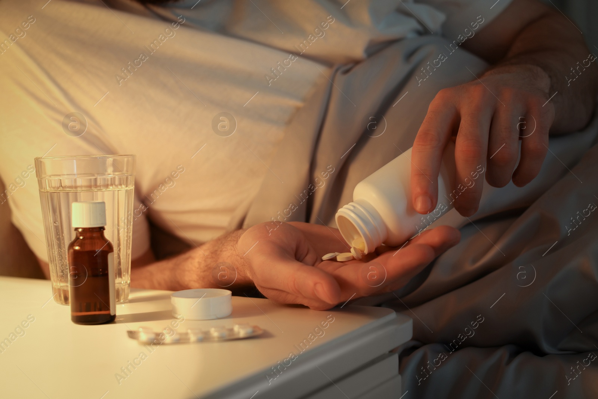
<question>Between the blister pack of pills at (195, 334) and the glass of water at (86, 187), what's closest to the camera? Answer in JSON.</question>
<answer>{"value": "blister pack of pills"}</answer>
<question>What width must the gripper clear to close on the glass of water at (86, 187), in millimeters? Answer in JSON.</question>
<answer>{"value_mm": 68}</answer>
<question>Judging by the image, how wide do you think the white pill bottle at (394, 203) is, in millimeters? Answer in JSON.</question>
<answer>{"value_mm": 51}</answer>
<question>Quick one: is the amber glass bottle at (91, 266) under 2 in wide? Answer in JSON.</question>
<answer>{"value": true}</answer>
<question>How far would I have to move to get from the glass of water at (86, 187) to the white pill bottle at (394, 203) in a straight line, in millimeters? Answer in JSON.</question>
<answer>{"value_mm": 232}</answer>
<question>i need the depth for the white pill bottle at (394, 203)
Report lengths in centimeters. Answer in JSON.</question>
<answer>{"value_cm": 44.0}</answer>
